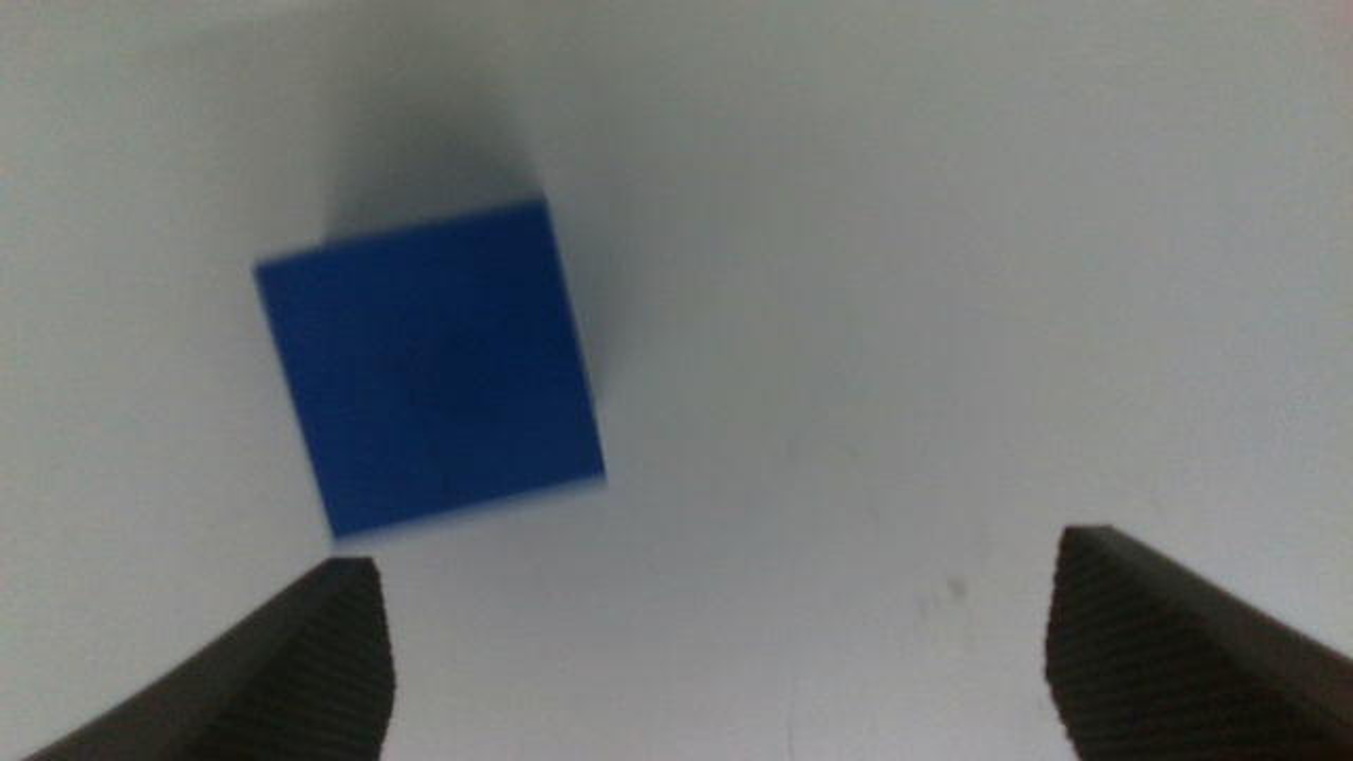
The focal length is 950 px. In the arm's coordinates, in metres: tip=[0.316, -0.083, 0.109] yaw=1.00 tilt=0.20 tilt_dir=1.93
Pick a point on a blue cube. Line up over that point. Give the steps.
Blue cube: at (419, 318)
Where the gripper would land: (642, 403)
Offset right in the image ≈ -0.041 m
Offset up in the image ≈ 0.032 m
Image right, in the arm's axes = (cos(yaw), sin(yaw)) = (cos(1.00), sin(1.00)) = (0.540, 0.841)
Image up, in the arm's axes = (-sin(yaw), cos(yaw)) = (-0.841, 0.540)
Move = offset right * image right + offset up * image up = -0.041 * (0.540, 0.841) + 0.032 * (-0.841, 0.540) = (-0.049, -0.017) m
New position = tip + move = (0.316, -0.083) + (-0.049, -0.017) = (0.267, -0.100) m
Distance to move = sqrt((-0.049)^2 + (-0.017)^2) = 0.052 m
Lined up before the move (within 0.02 m)? 0.052 >= 0.02, so no
